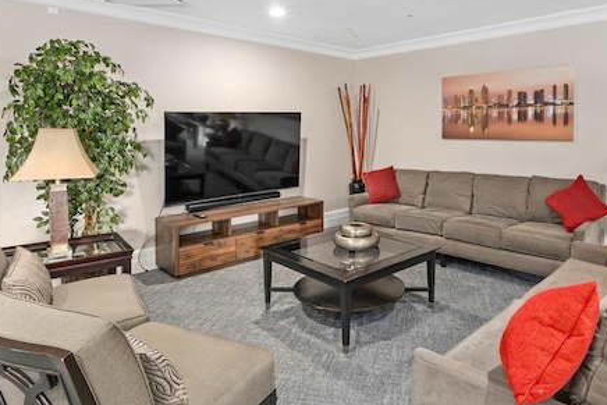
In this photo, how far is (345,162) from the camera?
6250 millimetres

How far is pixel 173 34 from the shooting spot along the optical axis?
4.47 m

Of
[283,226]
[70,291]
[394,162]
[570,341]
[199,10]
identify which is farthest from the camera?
[394,162]

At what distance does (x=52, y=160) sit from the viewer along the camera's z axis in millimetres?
2900

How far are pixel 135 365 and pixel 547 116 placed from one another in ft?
14.4

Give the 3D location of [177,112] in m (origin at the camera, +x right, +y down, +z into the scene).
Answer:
(-1.19, -0.88, 4.41)

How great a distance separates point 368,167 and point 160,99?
2968 millimetres

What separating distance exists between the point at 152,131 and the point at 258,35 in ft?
5.38

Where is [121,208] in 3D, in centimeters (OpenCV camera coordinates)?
(-166, 4, 435)

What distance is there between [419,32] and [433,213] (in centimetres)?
211

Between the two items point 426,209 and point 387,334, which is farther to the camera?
point 426,209

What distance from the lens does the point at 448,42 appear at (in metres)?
4.97

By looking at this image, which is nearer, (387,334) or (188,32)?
(387,334)

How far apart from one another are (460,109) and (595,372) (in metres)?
4.21

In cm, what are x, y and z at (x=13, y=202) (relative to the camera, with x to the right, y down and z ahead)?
(-227, -1, 382)

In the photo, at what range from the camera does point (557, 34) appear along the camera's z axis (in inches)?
160

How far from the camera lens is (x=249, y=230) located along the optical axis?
16.0 feet

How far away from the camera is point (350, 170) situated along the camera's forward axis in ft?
20.8

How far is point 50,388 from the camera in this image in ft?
3.75

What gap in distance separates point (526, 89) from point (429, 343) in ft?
9.88

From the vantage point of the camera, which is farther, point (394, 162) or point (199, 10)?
point (394, 162)

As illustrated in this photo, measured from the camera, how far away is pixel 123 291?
2540mm

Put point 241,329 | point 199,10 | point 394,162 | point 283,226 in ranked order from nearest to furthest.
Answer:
1. point 241,329
2. point 199,10
3. point 283,226
4. point 394,162
